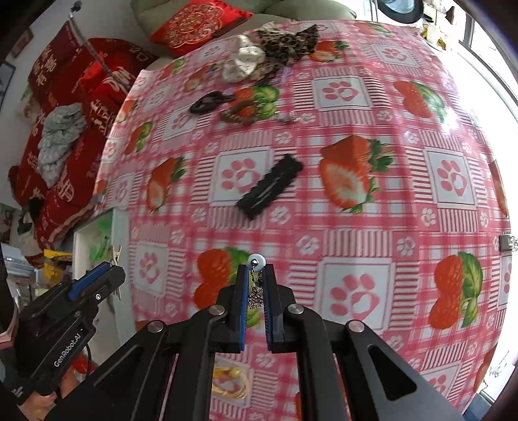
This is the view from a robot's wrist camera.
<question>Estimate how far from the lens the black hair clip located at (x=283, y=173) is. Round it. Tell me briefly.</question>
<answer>The black hair clip located at (x=283, y=173) is at a depth of 0.20 meters.</answer>
